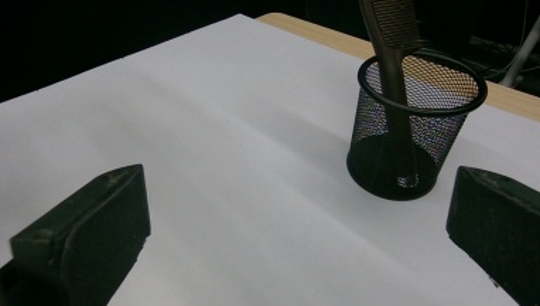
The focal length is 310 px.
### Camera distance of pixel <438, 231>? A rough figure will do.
~0.24 m.

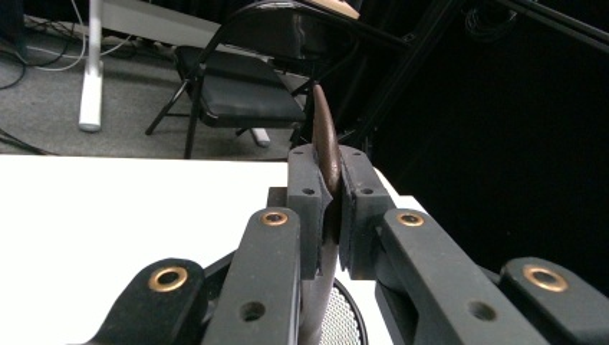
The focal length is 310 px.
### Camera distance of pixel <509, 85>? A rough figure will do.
~1.02 m.

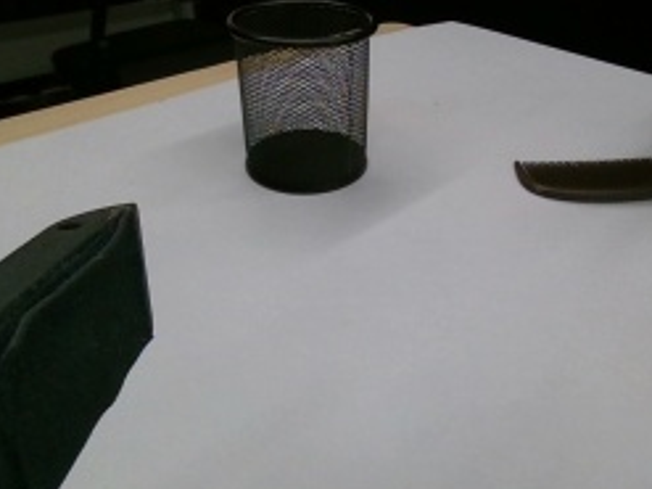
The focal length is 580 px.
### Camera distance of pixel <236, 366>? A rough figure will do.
~0.26 m.

